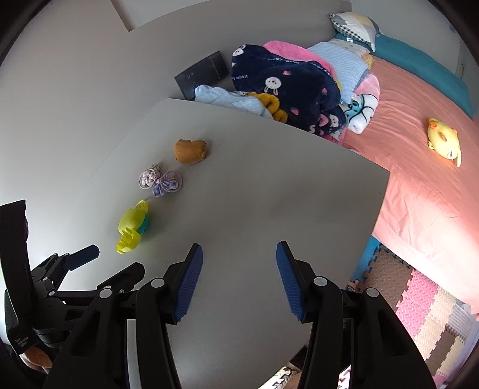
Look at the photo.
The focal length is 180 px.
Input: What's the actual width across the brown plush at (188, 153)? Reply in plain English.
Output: The physical width of the brown plush at (188, 153) comes out to 1.3 in.
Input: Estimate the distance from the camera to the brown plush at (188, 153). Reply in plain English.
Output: The range from the camera to the brown plush at (188, 153) is 9.2 in.
